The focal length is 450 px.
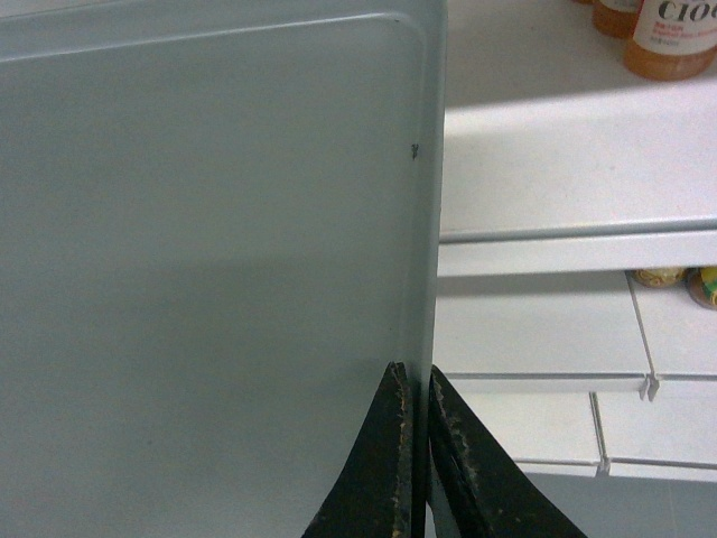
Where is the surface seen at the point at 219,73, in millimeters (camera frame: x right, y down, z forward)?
(-59, -82, 179)

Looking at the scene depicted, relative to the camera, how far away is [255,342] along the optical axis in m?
0.119

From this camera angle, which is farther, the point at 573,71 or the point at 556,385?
the point at 556,385

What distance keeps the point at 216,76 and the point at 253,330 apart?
115 millimetres

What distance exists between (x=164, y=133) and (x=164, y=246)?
0.053 metres

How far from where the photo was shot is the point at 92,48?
0.209 meters

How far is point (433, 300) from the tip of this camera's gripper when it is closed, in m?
0.019

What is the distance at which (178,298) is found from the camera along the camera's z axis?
0.131m

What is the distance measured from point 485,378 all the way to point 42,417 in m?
0.486

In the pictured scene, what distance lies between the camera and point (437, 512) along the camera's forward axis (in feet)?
0.270

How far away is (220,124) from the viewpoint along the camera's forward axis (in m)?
0.164

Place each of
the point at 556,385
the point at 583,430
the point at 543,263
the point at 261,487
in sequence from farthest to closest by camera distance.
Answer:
the point at 583,430
the point at 556,385
the point at 543,263
the point at 261,487

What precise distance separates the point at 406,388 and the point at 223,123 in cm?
12.4

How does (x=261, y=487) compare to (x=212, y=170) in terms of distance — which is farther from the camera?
(x=212, y=170)

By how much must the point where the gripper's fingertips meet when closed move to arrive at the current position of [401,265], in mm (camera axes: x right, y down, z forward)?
(1, -26, 17)

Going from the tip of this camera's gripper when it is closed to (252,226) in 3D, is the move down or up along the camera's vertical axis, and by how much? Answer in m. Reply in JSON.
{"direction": "up", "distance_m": 0.038}

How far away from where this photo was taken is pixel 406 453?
73 mm

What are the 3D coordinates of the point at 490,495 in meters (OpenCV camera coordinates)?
(0.018, 0.032, 0.064)

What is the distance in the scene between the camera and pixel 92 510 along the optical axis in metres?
0.108

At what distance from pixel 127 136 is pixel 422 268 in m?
0.133

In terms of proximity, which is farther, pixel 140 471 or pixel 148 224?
pixel 148 224

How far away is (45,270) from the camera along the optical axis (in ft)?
0.482

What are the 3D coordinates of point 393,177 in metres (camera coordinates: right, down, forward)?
(0.009, -0.030, 0.133)

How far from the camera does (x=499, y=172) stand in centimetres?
32.9

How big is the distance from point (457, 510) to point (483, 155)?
31.0 cm

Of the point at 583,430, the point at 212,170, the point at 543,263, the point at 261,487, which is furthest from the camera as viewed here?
the point at 583,430

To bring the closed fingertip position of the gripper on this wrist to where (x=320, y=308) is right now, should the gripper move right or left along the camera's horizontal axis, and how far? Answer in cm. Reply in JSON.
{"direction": "left", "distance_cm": 2.1}
